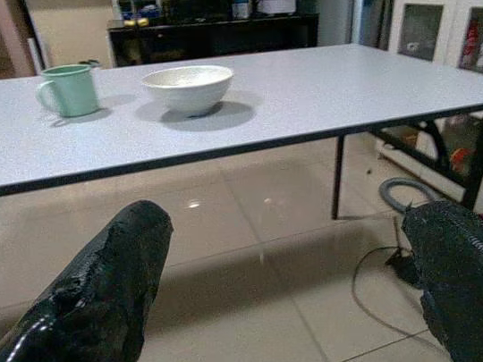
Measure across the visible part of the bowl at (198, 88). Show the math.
Physical size ≈ 12.1 cm
Edges: (150, 92), (228, 87)
Size in pixels = √((228 - 150)² + (92 - 87)²) = 78 px
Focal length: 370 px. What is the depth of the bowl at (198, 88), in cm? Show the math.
Depth = focal length · physical size / size in pixels = 370 · 12.1 / 78 = 57.4 cm
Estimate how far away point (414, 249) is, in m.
0.10
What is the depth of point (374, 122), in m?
0.55
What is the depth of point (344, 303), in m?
1.04
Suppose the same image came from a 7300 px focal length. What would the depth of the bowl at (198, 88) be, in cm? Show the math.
Depth = focal length · physical size / size in pixels = 7300 · 12.1 / 78 = 1132.4 cm
